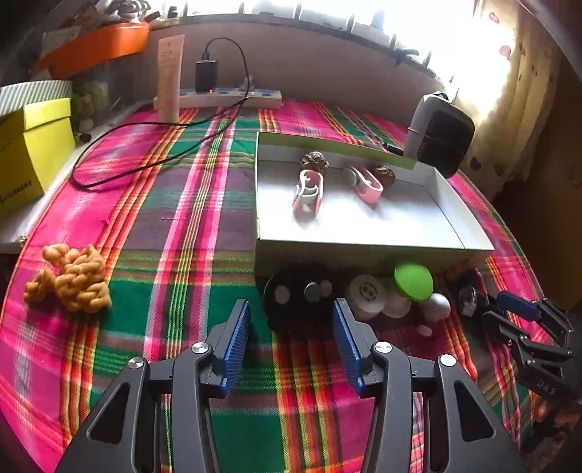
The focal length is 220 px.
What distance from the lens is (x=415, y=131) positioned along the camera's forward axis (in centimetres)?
27.3

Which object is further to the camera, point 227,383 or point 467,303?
point 467,303

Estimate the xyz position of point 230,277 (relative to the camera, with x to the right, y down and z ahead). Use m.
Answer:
(-0.038, 0.019, 0.139)

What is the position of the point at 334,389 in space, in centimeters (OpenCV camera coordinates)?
(2.4, 7.9, 10.5)

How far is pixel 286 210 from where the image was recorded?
18.3cm

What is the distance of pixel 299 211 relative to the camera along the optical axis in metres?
0.186

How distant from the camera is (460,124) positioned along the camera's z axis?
236 millimetres

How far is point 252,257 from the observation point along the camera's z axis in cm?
15.0

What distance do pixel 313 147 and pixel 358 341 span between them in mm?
201

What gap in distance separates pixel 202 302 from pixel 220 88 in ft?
1.408

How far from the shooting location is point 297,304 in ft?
0.384

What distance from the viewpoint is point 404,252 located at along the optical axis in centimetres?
13.6

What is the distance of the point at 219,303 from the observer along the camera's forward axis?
12.6 centimetres

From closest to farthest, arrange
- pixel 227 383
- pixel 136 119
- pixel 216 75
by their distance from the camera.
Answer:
pixel 227 383
pixel 136 119
pixel 216 75

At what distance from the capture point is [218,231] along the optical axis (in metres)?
0.159

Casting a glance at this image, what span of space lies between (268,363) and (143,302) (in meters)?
0.084

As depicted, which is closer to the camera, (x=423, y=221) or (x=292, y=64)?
(x=423, y=221)

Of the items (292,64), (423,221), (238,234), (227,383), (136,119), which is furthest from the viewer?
(292,64)

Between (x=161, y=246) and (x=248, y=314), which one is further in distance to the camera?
(x=161, y=246)

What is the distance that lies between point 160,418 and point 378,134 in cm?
50.5

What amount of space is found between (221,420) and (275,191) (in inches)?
7.06

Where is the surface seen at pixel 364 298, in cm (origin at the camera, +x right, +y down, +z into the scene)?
(4.3, 3.0, 12.5)

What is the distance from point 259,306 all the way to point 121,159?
0.804 ft
